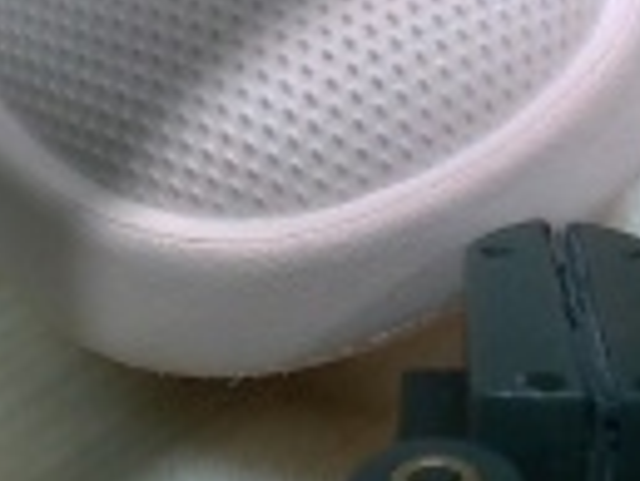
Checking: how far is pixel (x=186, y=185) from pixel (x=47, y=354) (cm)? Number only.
4.6

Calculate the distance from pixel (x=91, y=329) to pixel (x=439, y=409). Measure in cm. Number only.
4.3

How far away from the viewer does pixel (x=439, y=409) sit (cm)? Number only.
9.1

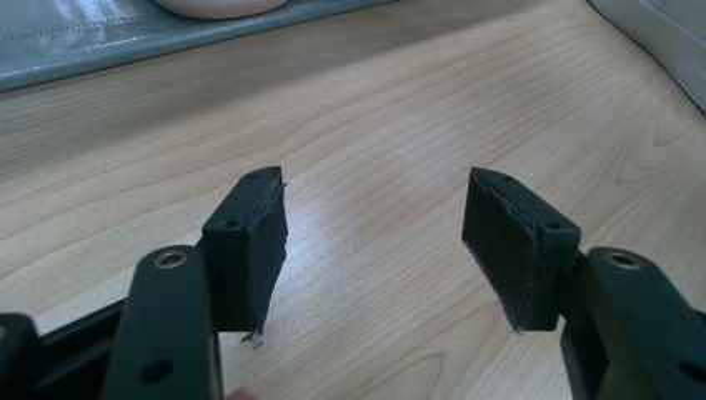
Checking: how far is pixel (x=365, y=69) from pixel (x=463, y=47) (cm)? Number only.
9.1

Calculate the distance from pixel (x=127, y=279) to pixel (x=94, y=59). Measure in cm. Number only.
11.2

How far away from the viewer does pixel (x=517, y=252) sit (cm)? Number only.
8.5

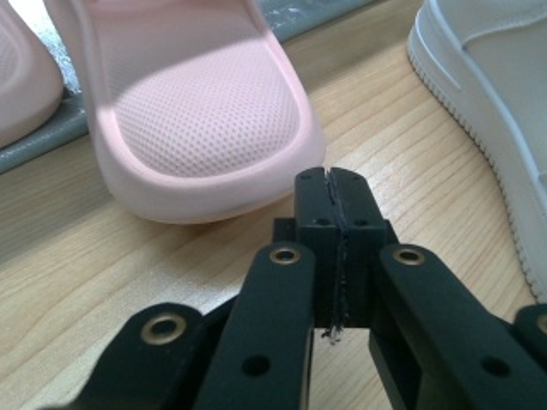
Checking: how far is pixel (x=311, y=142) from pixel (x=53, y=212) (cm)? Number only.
11.5

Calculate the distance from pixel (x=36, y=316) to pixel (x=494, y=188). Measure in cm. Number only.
21.3

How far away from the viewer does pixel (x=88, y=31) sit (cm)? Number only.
17.1

